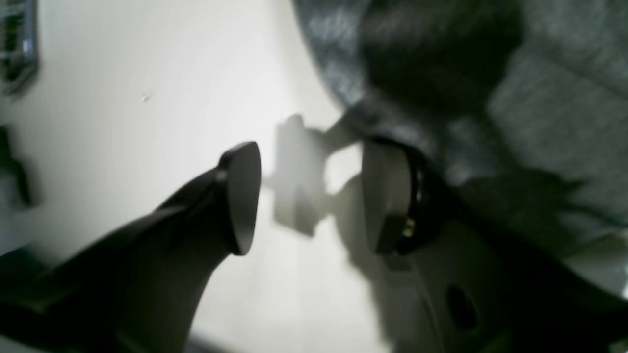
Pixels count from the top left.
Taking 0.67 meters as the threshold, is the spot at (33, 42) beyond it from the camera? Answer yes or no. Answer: No.
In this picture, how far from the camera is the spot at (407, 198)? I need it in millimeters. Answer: 78 millimeters.
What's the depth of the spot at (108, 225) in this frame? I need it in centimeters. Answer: 31.6 centimeters.
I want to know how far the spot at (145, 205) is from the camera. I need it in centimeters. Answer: 23.7 centimeters.
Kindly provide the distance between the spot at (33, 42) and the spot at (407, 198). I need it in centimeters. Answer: 43.4 centimeters.
